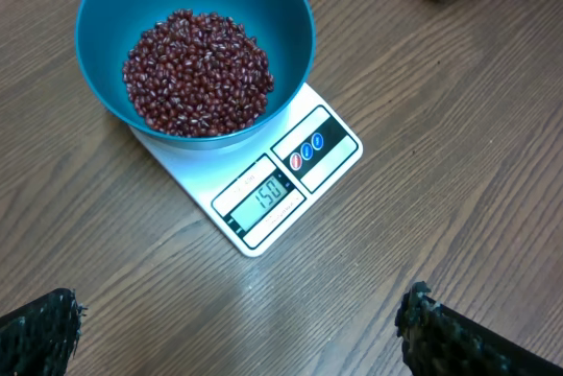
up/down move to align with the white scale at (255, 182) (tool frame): down: 2.1 inches
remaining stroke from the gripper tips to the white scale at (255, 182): 7.8 inches
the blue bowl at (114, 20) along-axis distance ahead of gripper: 8.9 inches
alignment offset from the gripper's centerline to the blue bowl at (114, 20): left: 4.1 inches / up: 3.0 inches
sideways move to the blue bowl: left: 4.1 inches
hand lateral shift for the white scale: right: 0.4 inches
